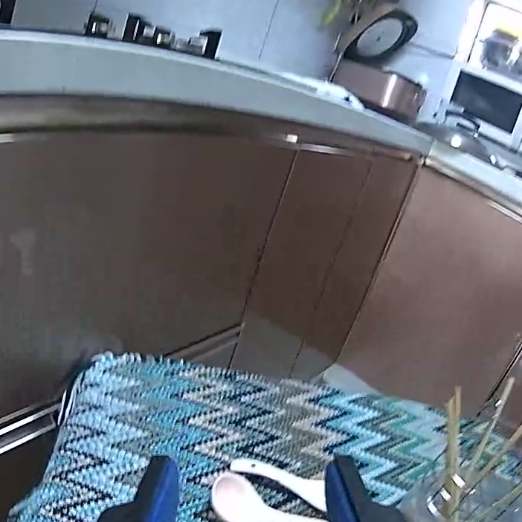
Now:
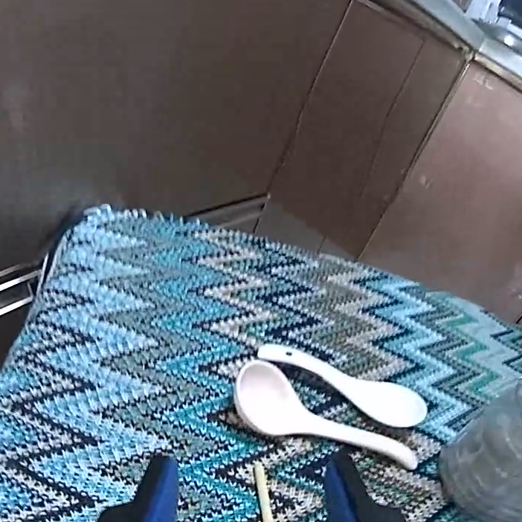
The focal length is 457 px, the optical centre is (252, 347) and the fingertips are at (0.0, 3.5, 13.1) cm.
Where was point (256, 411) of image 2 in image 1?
[228, 510]
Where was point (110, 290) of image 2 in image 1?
[117, 423]
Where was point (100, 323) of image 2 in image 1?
[111, 449]
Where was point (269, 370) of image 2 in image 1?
[237, 480]
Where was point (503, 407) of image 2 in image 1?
[418, 492]
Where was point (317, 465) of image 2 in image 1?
out of view
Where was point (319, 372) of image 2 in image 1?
[277, 478]
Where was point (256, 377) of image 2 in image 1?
[228, 485]
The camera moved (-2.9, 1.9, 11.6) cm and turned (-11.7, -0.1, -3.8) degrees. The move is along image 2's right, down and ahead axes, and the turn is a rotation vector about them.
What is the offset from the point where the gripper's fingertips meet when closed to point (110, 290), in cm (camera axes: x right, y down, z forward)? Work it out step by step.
Same point in image 1: (117, 423)
Lens distortion: too large to triangulate
Depth by eye: about 32.9 cm
Right of the camera: about -10.7 cm
Down from the camera: about -4.3 cm
Offset = (right, down, depth) - fingertips = (-10.7, -4.3, 32.9) - (0.0, 3.5, 13.1) = (-10.7, -7.8, 19.8) cm
Between the fingers? no
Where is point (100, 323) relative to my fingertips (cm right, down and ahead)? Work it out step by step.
Same point in image 1: (111, 449)
Lens distortion: too large to triangulate
Depth by eye: about 30.7 cm
Right of the camera: about -10.7 cm
Down from the camera: about -1.7 cm
Offset = (right, down, depth) - fingertips = (-10.7, -1.7, 30.7) - (0.0, 3.5, 13.1) = (-10.7, -5.2, 17.6) cm
Between the fingers? no
